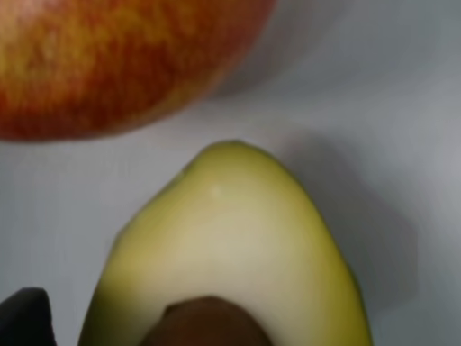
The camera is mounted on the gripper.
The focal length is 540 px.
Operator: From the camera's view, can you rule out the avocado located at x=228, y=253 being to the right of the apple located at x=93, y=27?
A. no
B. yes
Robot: A
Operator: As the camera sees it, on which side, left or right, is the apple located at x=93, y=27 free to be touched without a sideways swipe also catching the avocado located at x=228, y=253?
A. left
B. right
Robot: A
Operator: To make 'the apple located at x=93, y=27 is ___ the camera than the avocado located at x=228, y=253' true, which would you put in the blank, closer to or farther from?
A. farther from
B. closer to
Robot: B
